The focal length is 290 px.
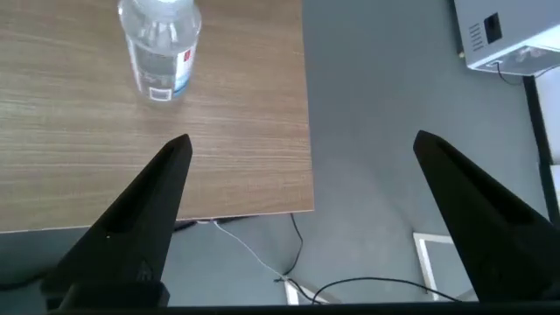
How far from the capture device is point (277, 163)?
39.9 centimetres

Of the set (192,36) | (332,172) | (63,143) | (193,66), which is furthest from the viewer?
(332,172)

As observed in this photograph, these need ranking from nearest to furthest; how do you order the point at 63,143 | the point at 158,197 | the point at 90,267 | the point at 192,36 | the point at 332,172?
the point at 90,267, the point at 158,197, the point at 192,36, the point at 63,143, the point at 332,172

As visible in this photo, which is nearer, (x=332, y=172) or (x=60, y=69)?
(x=60, y=69)

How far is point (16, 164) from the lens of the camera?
11.33 inches

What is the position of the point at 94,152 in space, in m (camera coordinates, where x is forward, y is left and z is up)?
(0.316, 0.204, 0.004)

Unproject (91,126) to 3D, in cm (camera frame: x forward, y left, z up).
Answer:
(31.8, 20.9, 3.3)

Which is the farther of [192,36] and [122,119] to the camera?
[122,119]

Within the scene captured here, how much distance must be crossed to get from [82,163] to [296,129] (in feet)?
0.88

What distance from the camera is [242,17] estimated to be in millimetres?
412

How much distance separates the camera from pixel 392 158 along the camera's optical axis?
4.733 ft

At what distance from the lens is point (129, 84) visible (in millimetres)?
341

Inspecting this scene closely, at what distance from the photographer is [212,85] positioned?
1.249 feet

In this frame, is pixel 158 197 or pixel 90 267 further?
pixel 158 197

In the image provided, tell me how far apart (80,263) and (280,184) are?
33.4 centimetres

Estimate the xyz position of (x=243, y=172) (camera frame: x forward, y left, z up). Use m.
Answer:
(0.377, 0.045, -0.022)

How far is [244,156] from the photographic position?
382 millimetres

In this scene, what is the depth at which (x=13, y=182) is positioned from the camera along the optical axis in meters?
0.28

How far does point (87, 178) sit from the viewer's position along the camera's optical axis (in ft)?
1.01

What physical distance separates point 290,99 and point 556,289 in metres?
0.38

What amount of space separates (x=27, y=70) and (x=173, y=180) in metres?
0.32

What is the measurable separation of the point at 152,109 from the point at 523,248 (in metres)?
0.36

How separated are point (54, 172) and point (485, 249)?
0.37 metres
